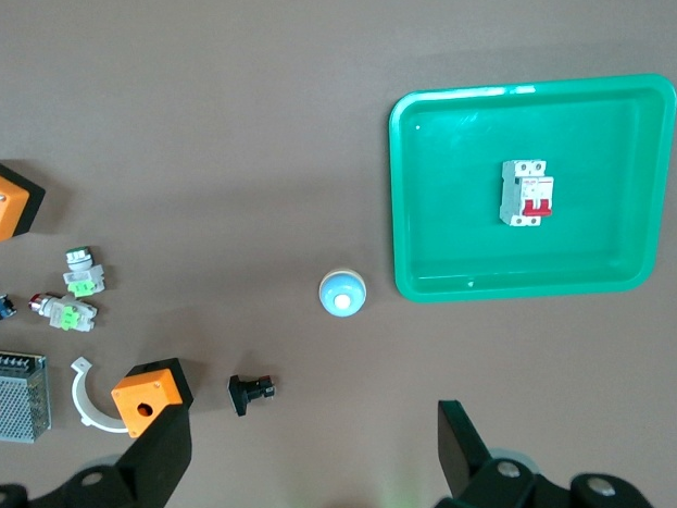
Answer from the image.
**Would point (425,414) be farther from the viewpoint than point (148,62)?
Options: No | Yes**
Yes

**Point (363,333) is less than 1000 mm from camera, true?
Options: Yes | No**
Yes

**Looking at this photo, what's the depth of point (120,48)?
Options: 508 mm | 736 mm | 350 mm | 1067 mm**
508 mm

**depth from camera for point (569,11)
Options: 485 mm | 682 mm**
485 mm

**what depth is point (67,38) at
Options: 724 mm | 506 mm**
506 mm

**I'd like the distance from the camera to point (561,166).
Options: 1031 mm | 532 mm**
532 mm

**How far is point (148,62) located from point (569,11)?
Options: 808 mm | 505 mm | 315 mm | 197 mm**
505 mm

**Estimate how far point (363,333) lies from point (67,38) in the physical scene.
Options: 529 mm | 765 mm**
529 mm

